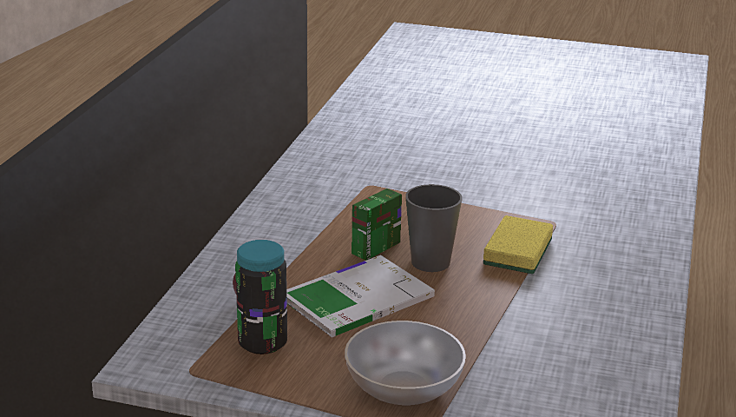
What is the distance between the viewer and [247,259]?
56.67 inches

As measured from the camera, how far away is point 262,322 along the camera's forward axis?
1.471m

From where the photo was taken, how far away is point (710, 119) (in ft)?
13.535

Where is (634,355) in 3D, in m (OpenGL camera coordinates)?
(0.335, -0.185, -1.516)

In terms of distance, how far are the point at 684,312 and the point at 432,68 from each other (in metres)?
0.961

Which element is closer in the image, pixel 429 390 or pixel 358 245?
pixel 429 390

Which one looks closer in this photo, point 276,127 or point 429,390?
point 429,390

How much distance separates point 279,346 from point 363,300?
0.499ft

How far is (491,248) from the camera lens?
1701 millimetres

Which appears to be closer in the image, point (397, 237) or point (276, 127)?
point (397, 237)

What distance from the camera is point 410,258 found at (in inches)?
67.79

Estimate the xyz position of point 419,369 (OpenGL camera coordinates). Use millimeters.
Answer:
(63, -196, -1467)

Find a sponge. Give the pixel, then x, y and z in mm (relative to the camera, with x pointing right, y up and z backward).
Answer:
[518,244], at (214, -51, -1712)

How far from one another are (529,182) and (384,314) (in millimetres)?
485

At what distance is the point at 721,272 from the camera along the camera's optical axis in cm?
318.8

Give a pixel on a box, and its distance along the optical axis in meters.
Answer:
(376, 223), 1.702 meters

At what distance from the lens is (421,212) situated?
1.638 m

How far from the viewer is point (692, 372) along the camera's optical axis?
2.774 meters

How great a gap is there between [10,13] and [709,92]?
258.8cm
